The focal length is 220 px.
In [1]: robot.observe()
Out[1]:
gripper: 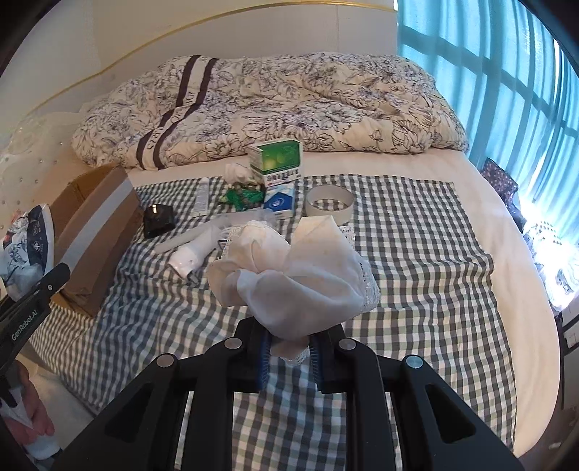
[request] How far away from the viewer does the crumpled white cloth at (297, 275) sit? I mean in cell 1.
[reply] 8.6 cm
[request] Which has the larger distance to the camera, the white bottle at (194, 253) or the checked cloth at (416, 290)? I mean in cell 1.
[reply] the white bottle
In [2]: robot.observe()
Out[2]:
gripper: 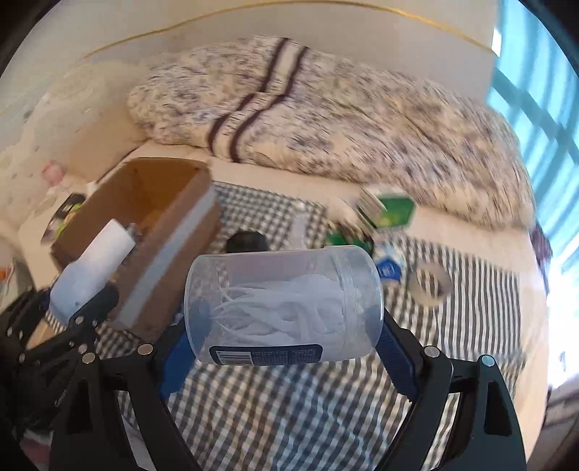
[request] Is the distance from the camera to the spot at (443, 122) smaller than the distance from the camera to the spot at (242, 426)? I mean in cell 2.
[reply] nope
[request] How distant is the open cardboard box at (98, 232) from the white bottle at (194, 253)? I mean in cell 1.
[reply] 19.8 cm
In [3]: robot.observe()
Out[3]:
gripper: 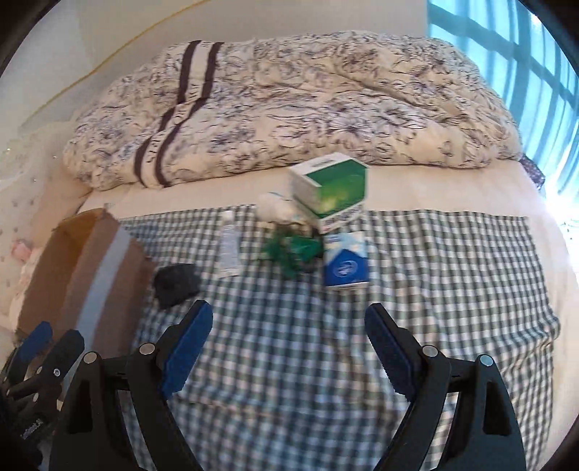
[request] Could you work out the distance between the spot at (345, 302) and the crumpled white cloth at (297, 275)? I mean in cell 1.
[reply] 2.1 cm
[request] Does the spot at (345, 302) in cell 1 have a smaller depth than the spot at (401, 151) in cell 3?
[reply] yep
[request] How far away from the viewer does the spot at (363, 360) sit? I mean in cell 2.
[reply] 27.4 cm
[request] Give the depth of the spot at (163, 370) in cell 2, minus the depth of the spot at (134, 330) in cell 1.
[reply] -19.1 cm
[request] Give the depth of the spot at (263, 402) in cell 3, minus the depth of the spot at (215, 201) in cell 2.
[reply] -17.3 cm
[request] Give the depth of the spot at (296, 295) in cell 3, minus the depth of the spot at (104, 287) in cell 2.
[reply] 14.8 cm
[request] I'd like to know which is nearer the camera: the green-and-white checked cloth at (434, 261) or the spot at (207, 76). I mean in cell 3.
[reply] the green-and-white checked cloth at (434, 261)
